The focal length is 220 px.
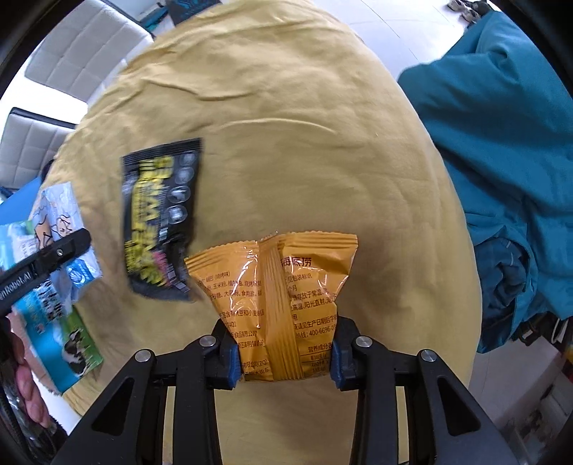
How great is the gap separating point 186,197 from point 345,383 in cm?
13.3

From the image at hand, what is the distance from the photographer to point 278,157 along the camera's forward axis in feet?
0.38

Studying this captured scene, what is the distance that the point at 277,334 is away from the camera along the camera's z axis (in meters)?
0.08

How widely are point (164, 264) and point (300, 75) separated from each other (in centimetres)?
14.9

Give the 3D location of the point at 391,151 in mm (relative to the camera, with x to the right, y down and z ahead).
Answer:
(58, -50, 103)

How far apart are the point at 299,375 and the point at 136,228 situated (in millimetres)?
146

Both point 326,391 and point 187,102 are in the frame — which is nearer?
point 187,102

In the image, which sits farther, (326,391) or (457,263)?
(326,391)

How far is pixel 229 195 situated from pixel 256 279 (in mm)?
64

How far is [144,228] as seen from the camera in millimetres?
135

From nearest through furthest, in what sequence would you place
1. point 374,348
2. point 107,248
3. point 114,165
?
point 374,348 < point 114,165 < point 107,248

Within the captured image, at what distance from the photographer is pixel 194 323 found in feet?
0.51

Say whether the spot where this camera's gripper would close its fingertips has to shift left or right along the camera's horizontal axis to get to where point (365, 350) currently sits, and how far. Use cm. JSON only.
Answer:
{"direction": "right", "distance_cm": 2.9}

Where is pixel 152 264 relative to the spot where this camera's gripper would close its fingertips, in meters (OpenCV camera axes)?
(-0.093, -0.021, 0.006)

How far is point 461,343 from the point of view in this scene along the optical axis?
12.0 centimetres

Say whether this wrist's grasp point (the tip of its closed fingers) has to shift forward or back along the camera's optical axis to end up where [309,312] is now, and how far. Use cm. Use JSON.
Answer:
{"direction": "back", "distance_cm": 4.5}

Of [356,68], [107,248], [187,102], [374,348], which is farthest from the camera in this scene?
[107,248]

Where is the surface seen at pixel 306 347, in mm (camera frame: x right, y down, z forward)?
(9, 42, 82)

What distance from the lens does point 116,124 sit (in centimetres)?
13.8

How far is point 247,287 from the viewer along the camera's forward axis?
8.7 centimetres

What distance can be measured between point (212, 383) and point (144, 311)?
144 millimetres

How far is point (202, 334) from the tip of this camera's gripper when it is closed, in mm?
78

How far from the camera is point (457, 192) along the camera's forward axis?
0.21 meters

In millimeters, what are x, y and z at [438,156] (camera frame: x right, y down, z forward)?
(98, -55, 107)

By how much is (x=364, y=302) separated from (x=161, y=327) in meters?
0.17

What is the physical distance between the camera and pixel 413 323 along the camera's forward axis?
4.69 inches

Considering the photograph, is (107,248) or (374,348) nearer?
(374,348)
